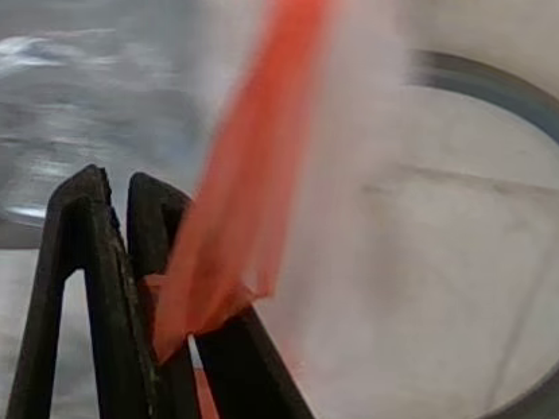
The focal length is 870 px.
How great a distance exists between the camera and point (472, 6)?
41.8 centimetres

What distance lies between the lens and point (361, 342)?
50.6cm

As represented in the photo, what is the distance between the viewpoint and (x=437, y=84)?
1.425ft

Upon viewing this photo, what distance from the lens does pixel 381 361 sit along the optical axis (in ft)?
1.677

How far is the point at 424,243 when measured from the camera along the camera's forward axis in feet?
1.562

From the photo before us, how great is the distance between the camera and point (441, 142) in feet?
1.478

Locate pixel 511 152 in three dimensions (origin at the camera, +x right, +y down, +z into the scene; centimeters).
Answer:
(10.5, -2.6, 45.2)

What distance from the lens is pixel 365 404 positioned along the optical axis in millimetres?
527

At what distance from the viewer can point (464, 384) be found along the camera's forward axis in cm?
51.7

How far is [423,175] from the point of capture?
459 mm
